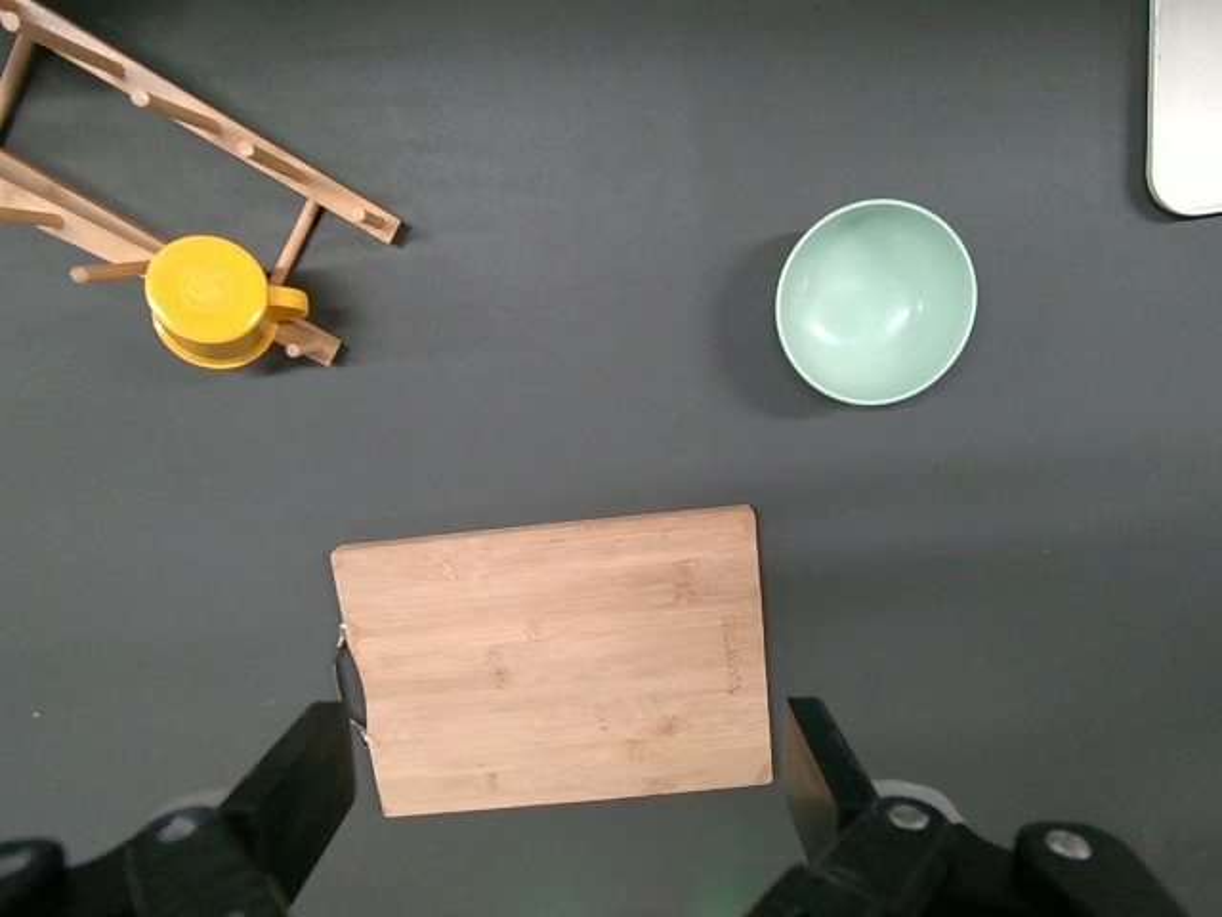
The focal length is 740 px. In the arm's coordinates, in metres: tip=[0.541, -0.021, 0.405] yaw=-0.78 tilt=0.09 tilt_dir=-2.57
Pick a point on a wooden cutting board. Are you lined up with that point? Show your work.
Wooden cutting board: pixel (575, 660)
Where the gripper would land: (614, 451)
Gap right in the image ≈ -0.035 m
Gap up in the image ≈ -0.167 m
Image right, in the arm's axes = (cos(yaw), sin(yaw)) = (cos(-0.78), sin(-0.78)) = (0.711, -0.703)
Image up, in the arm's axes = (-sin(yaw), cos(yaw)) = (0.703, 0.711)
Move = gap right × image right + gap up × image up = -0.035 × (0.711, -0.703) + (-0.167) × (0.703, 0.711) = (-0.142, -0.094) m
Goal = tip + move = (0.541, -0.021) + (-0.142, -0.094) = (0.399, -0.115) m
Length of the move = √((-0.142)² + (-0.094)²) = 0.170 m
Lined up (within 0.02 m)? 0.170 ≥ 0.02, so no
